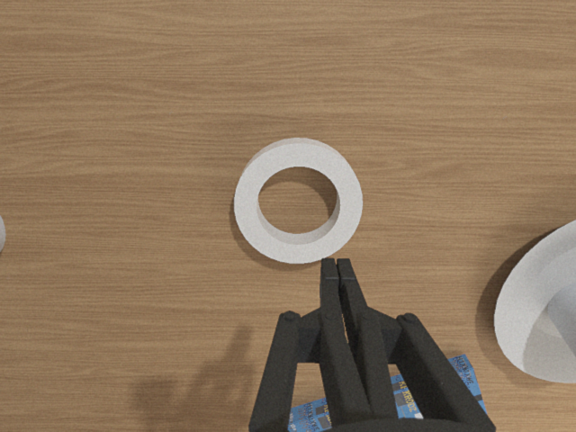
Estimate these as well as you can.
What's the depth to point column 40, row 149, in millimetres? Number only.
355

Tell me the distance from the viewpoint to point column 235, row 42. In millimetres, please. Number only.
322

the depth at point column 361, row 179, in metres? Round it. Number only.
0.37

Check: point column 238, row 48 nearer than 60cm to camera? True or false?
True

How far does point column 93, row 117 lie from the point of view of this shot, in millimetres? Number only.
344

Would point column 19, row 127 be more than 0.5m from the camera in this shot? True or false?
False

